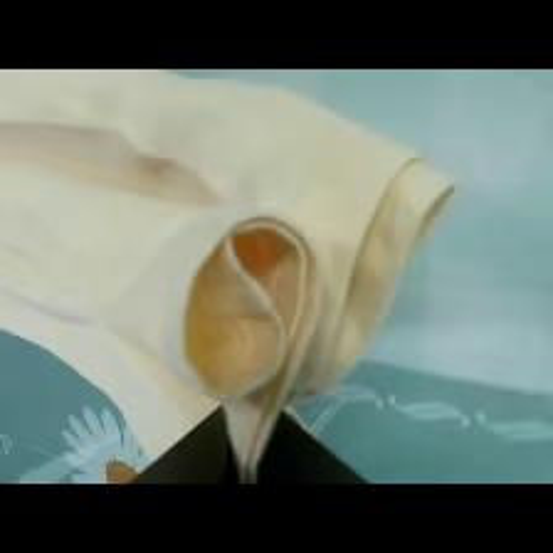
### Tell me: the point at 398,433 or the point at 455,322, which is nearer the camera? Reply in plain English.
the point at 455,322

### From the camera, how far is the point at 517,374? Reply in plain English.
The point at 517,374 sits about 21.0 centimeters away.

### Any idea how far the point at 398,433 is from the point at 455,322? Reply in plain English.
Estimated: 6.4 centimeters.

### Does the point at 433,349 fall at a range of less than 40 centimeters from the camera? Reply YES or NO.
YES

